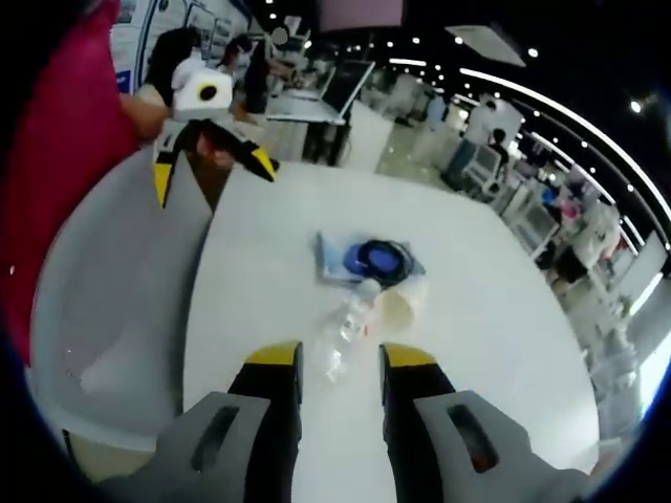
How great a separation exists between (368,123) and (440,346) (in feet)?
6.552

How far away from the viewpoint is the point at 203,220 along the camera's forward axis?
1.231ft

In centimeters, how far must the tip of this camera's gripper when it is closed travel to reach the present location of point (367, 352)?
19.9

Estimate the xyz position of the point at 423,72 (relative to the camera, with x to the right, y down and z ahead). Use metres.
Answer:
(1.868, -3.957, 3.656)

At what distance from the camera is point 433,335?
34.7 centimetres

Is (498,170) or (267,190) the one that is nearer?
(267,190)

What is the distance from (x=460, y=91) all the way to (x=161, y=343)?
234.03 inches

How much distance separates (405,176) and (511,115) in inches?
112.89

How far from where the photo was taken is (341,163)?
6.888 ft

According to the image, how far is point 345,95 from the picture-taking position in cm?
64.5

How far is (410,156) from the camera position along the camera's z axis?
153.97 inches

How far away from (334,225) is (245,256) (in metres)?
0.206

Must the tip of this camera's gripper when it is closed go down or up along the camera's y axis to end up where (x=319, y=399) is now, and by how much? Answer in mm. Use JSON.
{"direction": "down", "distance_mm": 138}

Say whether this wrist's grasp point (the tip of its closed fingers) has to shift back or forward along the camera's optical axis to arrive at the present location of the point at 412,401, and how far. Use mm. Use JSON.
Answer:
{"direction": "back", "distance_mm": 68}

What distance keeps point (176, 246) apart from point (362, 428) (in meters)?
0.374

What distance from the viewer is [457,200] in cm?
86.1

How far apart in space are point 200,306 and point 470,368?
46.0 centimetres

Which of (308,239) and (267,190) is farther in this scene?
(267,190)

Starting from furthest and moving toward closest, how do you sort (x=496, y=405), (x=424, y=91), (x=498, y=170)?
(x=424, y=91)
(x=498, y=170)
(x=496, y=405)

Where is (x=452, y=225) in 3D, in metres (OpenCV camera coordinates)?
(0.367, -0.069, 0.666)

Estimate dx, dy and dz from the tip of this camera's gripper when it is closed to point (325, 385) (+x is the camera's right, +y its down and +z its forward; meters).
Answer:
(-0.031, 0.124, 0.121)

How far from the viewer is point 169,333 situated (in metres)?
0.220

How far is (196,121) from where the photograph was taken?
20.6 centimetres

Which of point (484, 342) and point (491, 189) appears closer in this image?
point (484, 342)

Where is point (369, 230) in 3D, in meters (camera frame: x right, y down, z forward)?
(0.066, -0.038, 0.510)

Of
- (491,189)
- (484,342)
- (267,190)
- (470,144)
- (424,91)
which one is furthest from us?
(424,91)

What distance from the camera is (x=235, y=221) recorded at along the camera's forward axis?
1.341 feet
